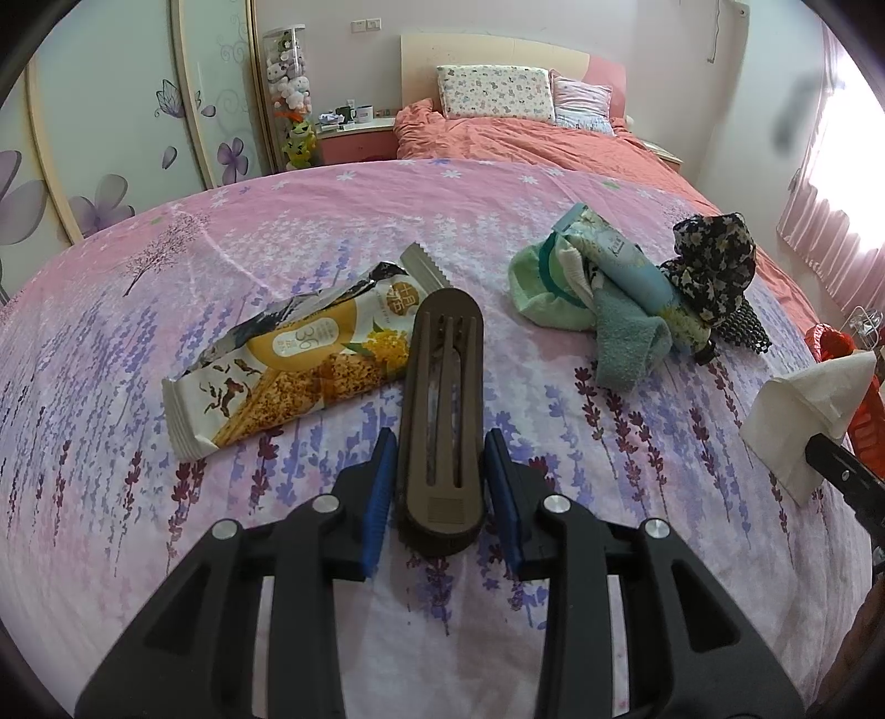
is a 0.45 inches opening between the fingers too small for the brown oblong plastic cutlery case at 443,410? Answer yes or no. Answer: yes
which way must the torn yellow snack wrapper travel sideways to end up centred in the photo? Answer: right
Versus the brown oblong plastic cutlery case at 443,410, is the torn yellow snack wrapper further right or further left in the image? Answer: left
